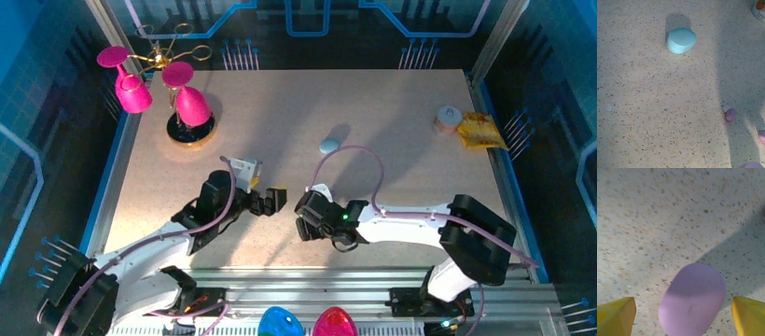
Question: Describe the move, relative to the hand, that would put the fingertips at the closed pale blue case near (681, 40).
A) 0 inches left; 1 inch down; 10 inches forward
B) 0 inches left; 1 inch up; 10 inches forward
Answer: B) 0 inches left; 1 inch up; 10 inches forward

